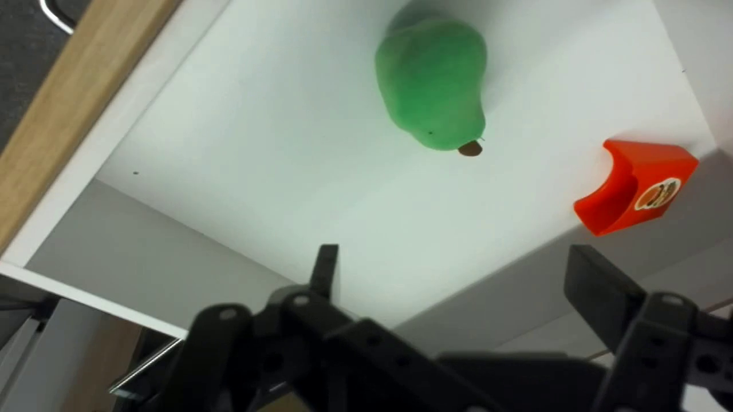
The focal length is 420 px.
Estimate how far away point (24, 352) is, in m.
1.490
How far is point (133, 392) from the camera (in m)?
0.858
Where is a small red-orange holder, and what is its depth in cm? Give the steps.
Position in the image: (647, 183)
Endpoints: (612, 232), (655, 143)
Size in pixels = sqrt((655 - 612)**2 + (232 - 143)**2) = 99 px
Actual size ~ 7.6 cm
Distance = focal length * actual size / size in pixels = 420 * 7.6 / 99 = 32.2 cm
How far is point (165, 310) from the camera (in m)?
0.315
